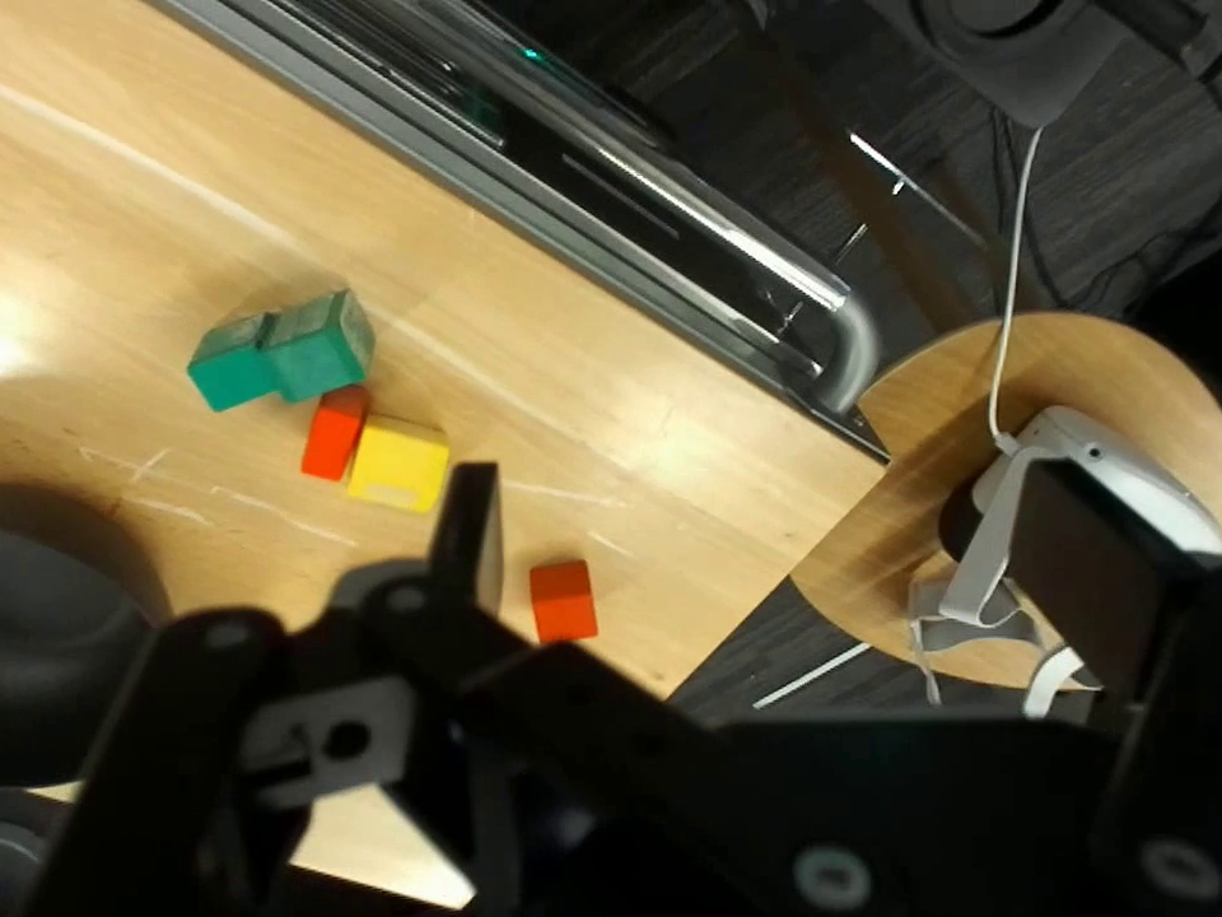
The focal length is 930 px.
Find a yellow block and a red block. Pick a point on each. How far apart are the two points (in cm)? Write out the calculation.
Yellow block: pixel (399, 469), depth ≈ 43.1 cm
Red block: pixel (343, 405), depth ≈ 42.7 cm
Gap in the image plane ≈ 3.8 cm
Depth gap = 43.1 - 42.7 = 0.4 cm
Total distance = √(gap in the image plane² + depth gap²) = √(3.8² + 0.4²) = 3.8 cm
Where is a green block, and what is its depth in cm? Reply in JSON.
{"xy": [229, 371], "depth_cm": 39.1}
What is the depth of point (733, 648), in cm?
191.5
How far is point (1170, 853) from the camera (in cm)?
6.8
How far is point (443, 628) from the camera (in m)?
0.11
